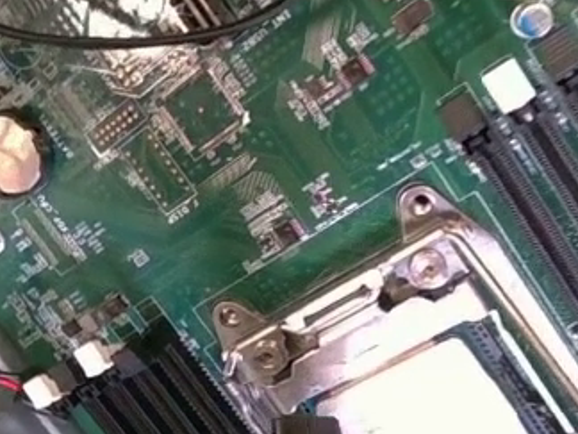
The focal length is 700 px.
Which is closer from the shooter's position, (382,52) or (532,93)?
(532,93)

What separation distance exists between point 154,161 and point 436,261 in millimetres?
72

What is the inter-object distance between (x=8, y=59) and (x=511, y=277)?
132 millimetres

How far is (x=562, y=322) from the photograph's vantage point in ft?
0.526

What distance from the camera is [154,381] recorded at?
186 millimetres

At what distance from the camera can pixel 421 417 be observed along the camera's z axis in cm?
16.9

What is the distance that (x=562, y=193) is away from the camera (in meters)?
0.151

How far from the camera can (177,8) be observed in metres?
0.148

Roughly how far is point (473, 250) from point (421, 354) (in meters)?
0.027

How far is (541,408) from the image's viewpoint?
6.46 inches

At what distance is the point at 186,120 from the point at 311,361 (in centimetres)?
6.6

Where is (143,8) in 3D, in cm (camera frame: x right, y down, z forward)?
(-3.4, -4.8, 16.2)

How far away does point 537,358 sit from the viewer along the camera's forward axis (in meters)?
0.162

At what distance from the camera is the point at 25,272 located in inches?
7.55

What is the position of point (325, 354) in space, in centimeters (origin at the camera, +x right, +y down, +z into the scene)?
(0.9, 3.4, 17.1)

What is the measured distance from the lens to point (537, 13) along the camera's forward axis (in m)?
0.144

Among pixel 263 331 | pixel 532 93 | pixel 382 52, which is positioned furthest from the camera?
pixel 263 331

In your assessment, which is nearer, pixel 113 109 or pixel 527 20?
pixel 527 20

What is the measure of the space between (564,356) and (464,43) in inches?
2.91

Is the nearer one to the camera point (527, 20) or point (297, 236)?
point (527, 20)

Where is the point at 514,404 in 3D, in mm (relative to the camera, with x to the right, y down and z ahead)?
(52, 44, 164)

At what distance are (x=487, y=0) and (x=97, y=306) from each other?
0.404ft

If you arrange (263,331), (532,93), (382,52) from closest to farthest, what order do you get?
1. (532,93)
2. (382,52)
3. (263,331)
